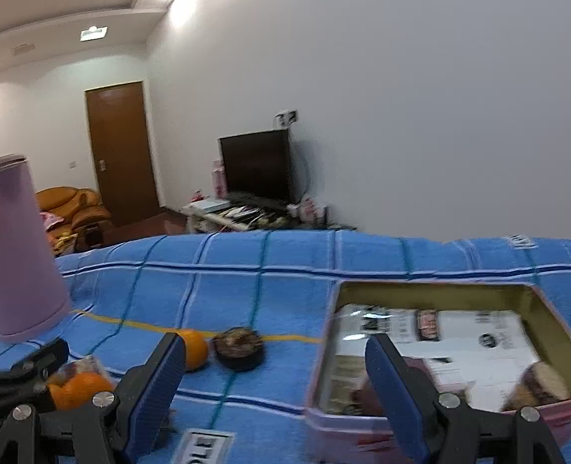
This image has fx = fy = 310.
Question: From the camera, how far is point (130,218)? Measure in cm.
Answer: 406.4 cm

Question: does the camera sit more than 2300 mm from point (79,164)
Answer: Yes

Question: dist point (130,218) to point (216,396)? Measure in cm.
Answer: 445.8 cm

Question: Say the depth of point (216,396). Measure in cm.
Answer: 20.5 cm

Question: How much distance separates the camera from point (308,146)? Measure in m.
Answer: 1.764 m

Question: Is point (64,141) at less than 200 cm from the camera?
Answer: No

